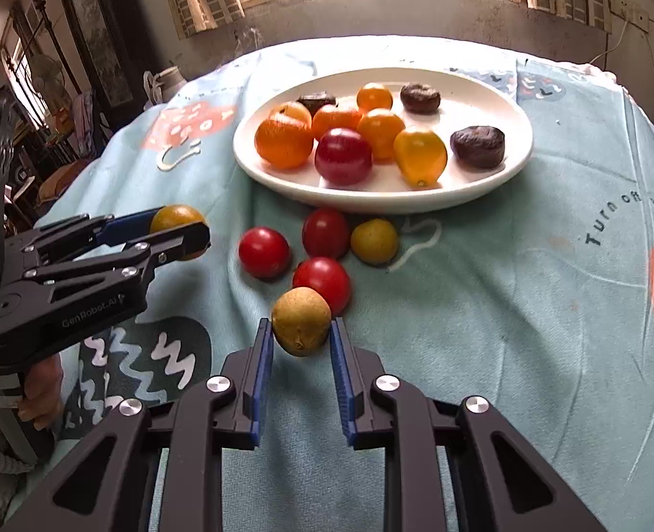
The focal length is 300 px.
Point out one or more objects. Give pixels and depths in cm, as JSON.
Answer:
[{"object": "dull yellow fruit", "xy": [299, 322], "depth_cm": 11.5}, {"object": "light blue printed cloth", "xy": [526, 324], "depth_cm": 12.3}]

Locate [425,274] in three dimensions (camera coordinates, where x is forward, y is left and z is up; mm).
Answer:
(159, -54, -5)

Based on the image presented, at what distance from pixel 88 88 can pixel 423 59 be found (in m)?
2.070

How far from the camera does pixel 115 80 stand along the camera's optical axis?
109.7 cm

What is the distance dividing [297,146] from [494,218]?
14.7 cm

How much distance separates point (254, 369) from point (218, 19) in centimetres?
130.4

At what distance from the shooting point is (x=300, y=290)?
12.3 centimetres

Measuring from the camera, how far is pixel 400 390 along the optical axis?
0.076 metres

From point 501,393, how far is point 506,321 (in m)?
0.038

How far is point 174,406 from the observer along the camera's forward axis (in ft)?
0.223

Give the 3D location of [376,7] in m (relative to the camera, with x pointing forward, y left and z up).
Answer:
(0.731, -0.196, 0.883)

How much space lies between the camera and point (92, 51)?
0.948 metres

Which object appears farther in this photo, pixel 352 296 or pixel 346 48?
pixel 346 48

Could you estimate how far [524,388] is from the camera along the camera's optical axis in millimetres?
108

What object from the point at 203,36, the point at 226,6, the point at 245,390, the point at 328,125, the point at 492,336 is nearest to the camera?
the point at 245,390

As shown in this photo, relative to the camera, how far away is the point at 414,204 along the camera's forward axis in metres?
0.147

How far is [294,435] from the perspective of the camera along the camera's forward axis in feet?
0.381
